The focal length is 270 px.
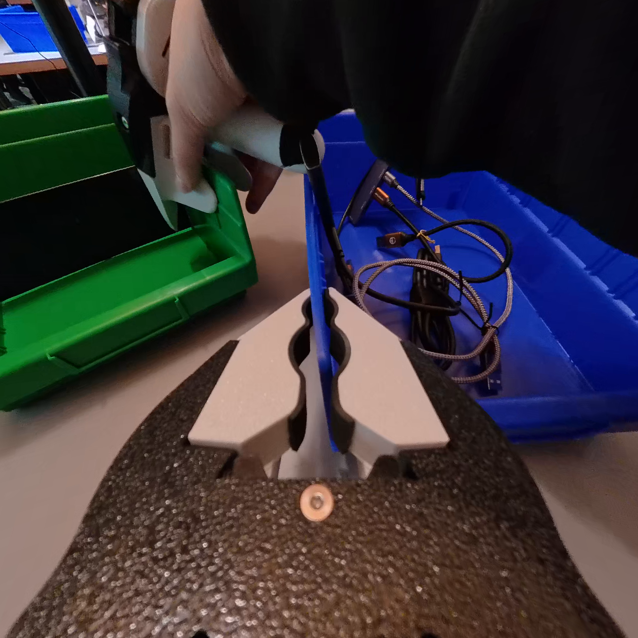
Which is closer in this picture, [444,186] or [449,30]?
[449,30]

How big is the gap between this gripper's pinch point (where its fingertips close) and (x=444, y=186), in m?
0.26

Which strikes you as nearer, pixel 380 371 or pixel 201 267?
pixel 380 371

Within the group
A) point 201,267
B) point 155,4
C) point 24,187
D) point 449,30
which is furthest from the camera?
point 24,187

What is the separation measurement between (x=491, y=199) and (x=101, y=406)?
0.39 m

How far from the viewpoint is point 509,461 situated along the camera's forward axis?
0.199 ft

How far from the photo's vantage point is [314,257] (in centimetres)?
14.1

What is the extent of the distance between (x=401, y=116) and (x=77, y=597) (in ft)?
0.46

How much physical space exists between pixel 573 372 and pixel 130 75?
1.138 feet

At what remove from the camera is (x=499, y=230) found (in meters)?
0.24

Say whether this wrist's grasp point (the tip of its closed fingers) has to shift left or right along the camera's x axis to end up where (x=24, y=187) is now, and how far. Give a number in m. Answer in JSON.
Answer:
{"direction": "left", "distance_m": 0.333}

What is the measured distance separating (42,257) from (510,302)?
0.42 metres

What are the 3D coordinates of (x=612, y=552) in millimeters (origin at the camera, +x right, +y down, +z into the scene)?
(155, 123, 141)

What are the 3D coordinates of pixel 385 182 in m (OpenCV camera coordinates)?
(0.072, -0.146, 0.287)

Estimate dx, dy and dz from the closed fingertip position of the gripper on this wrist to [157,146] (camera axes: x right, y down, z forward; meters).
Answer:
(-0.109, -0.102, 0.028)

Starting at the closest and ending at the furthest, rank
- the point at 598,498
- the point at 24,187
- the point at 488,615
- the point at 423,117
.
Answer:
the point at 488,615 → the point at 423,117 → the point at 598,498 → the point at 24,187

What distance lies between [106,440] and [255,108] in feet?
0.74

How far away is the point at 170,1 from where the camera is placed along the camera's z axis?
13.5 centimetres

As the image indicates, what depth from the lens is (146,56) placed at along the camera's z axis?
140 millimetres

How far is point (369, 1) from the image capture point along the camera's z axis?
2.78 inches

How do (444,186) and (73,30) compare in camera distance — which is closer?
(444,186)

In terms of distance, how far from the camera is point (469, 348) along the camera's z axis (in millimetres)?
212

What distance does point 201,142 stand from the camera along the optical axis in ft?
0.56

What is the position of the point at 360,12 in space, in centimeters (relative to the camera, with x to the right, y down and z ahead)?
(1.1, -8.4, 7.3)

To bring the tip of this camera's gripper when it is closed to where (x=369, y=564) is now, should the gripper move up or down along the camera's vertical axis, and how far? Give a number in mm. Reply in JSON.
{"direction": "down", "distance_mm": 54}

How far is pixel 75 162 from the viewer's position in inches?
12.43

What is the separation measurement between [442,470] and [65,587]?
70mm
